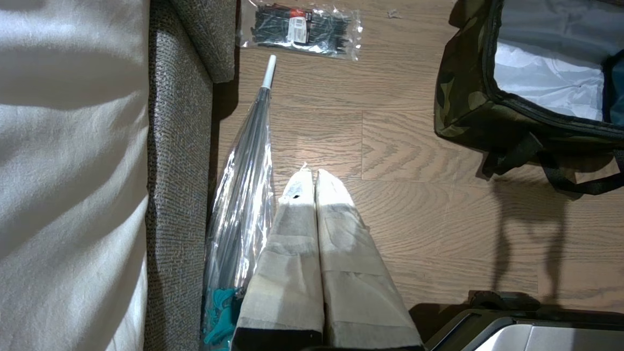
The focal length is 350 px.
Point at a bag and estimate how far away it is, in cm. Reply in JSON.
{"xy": [524, 105], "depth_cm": 47.6}
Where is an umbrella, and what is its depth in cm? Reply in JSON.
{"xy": [244, 199], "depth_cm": 60.4}
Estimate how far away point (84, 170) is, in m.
0.208
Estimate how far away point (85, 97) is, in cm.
20.8
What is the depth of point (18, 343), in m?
0.164
